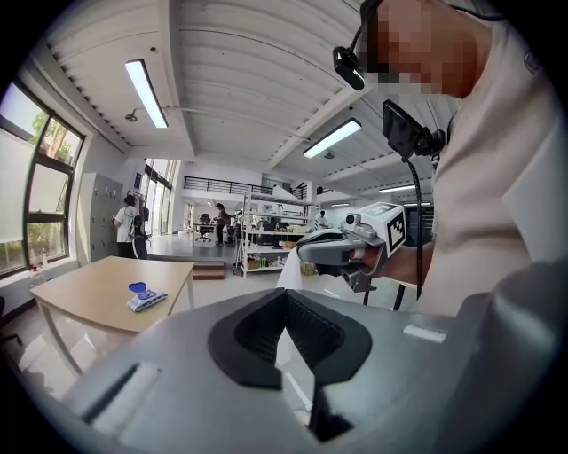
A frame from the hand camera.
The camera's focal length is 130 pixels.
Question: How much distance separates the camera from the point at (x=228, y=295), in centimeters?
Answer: 205.2 centimeters

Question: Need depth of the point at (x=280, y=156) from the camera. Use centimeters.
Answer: 289.4 centimeters

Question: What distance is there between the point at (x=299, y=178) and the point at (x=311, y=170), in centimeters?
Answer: 45.6 centimeters

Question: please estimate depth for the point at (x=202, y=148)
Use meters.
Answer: 2.748 meters

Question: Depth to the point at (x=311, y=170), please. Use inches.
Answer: 153.7 inches

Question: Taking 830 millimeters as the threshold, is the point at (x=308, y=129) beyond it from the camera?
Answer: yes

